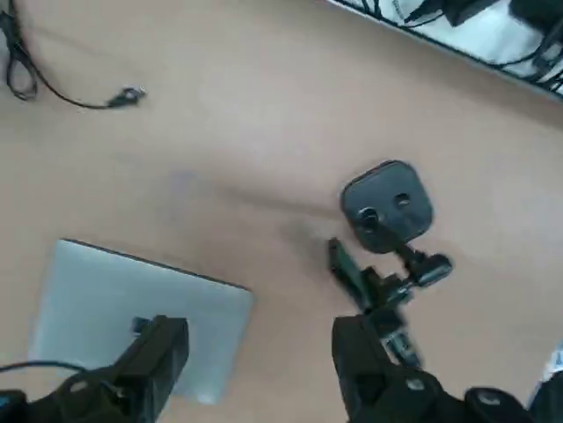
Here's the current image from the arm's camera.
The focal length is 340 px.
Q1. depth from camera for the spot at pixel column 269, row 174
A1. 509mm

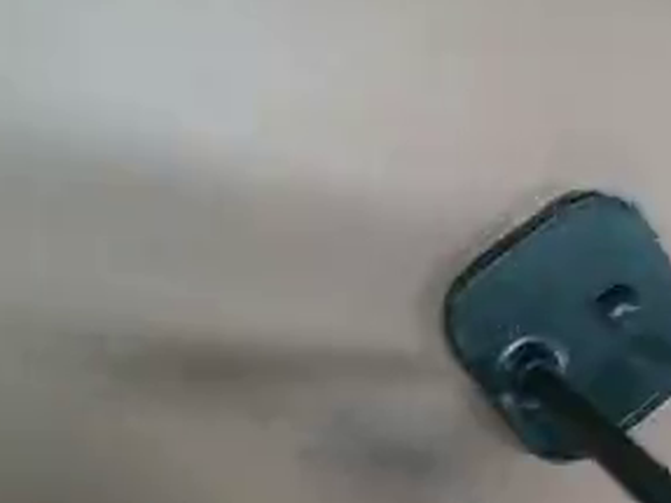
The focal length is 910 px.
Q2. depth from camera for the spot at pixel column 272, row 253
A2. 446mm

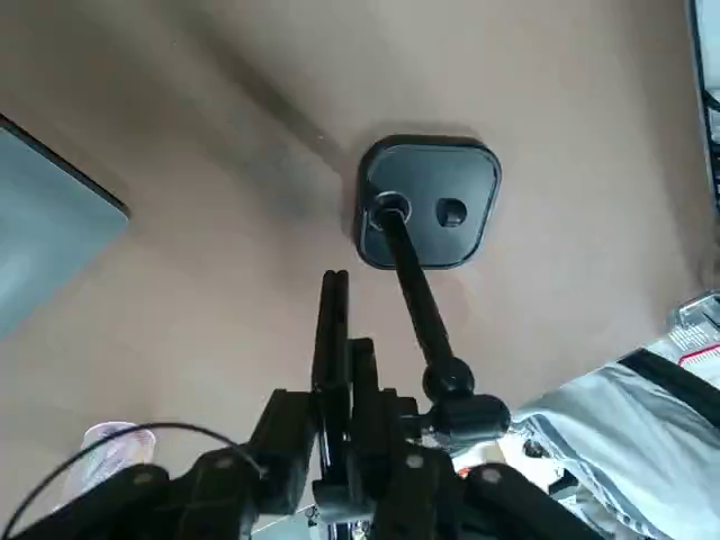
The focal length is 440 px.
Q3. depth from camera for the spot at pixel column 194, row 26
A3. 283mm

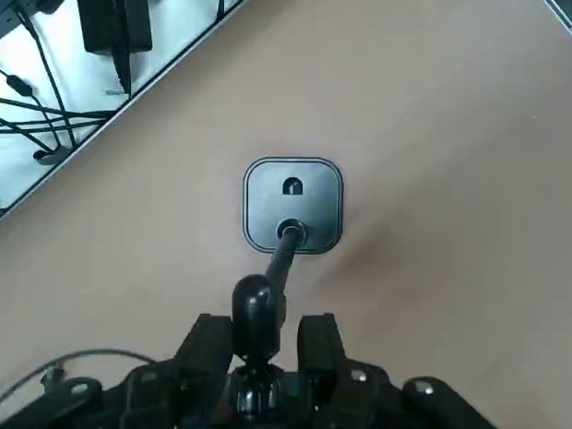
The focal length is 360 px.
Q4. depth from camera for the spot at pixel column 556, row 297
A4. 443mm

